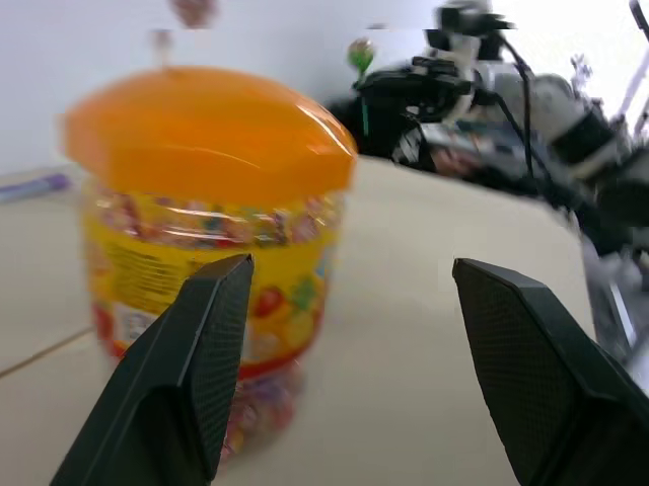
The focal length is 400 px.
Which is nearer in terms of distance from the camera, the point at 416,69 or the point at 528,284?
the point at 528,284

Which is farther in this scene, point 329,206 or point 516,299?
point 329,206

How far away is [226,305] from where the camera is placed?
7.8 centimetres

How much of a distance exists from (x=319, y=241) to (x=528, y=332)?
124 mm

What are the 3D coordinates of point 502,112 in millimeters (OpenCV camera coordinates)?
(178, -131, 396)

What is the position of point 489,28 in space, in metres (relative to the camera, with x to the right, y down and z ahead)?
(0.151, -0.197, 0.362)

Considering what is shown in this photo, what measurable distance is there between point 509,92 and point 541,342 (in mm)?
384

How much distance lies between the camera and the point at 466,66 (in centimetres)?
37.0

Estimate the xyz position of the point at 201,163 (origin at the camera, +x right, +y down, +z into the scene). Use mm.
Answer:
(-45, -30, 146)

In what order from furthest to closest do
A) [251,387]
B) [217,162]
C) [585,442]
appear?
1. [251,387]
2. [217,162]
3. [585,442]

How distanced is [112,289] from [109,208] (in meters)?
0.038

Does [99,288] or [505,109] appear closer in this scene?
[99,288]

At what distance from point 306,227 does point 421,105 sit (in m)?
0.263

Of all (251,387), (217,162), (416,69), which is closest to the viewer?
(217,162)

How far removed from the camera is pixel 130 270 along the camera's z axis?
0.169m

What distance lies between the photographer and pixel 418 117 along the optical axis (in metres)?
0.390

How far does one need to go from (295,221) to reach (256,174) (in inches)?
1.15

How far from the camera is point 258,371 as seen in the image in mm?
199

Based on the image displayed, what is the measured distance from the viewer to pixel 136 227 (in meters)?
0.160

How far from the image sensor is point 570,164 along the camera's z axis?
0.394 metres

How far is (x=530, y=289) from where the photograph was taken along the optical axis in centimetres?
7.4

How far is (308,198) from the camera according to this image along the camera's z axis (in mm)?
172
